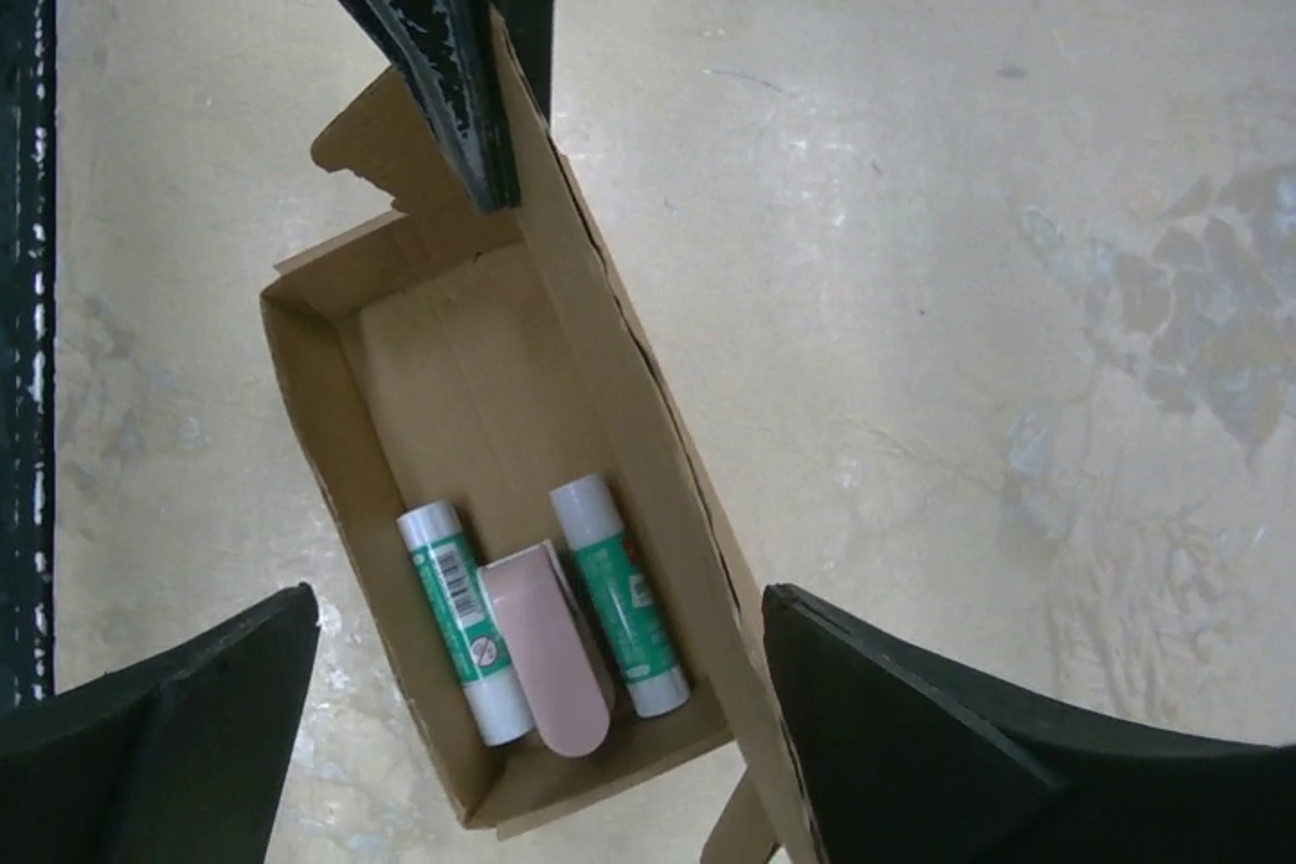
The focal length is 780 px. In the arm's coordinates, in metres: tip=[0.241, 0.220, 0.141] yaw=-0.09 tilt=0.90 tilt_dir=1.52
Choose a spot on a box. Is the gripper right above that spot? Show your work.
Box: pixel (476, 391)
Where the gripper would land: (558, 552)
Gap right in the picture ≈ -0.031 m
Gap up in the picture ≈ 0.056 m
Picture right, in the arm's axes = (cos(yaw), sin(yaw)) = (cos(-0.09), sin(-0.09)) = (0.996, -0.090)
Picture up, in the arm's axes = (-sin(yaw), cos(yaw)) = (0.090, 0.996)
Move = gap right × picture right + gap up × picture up = -0.031 × (0.996, -0.090) + 0.056 × (0.090, 0.996) = (-0.026, 0.059) m
New position = tip + move = (0.241, 0.220) + (-0.026, 0.059) = (0.215, 0.279) m
Length of the move = √((-0.026)² + 0.059²) = 0.064 m
Lined up (within 0.02 m)? 0.064 ≥ 0.02, so no
